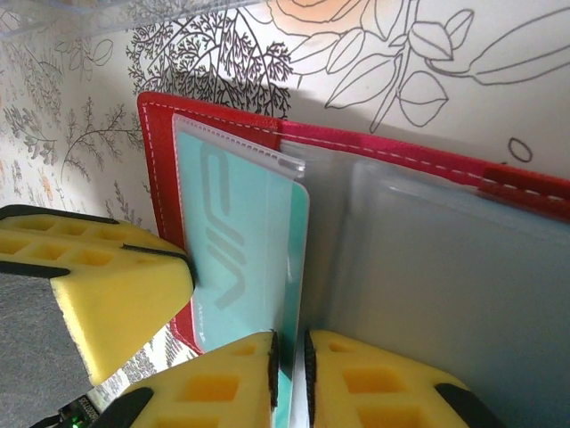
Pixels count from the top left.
**the depth at the teal credit card at (244, 204)?**
about 8.9 cm

**the depth at the red card holder at (541, 193)?**
about 5.5 cm

**Across and up/down, how far is the red card holder at (541, 193) from where the TCP is pointing?**
right by 3.9 cm; up by 5.1 cm

**Which direction, left or right, aligns the end effector with the teal credit card at (244, 204)?**
left

